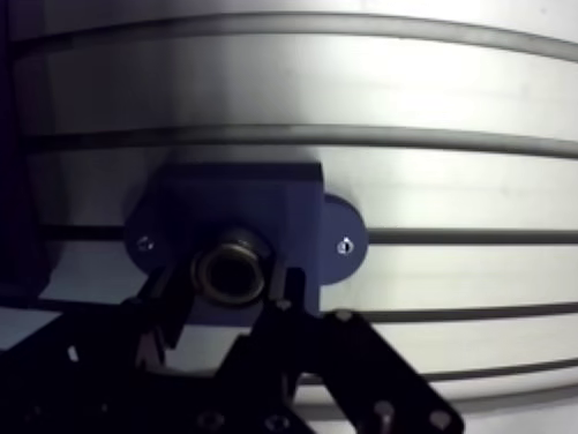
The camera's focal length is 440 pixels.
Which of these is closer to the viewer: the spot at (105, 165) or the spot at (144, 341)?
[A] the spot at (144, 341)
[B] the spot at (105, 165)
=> A
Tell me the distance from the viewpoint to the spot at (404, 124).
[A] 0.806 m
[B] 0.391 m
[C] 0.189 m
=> C
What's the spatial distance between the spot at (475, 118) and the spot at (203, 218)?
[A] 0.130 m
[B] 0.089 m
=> A
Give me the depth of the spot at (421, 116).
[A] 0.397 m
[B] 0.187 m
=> B
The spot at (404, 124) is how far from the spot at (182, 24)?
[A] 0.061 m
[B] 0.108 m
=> B
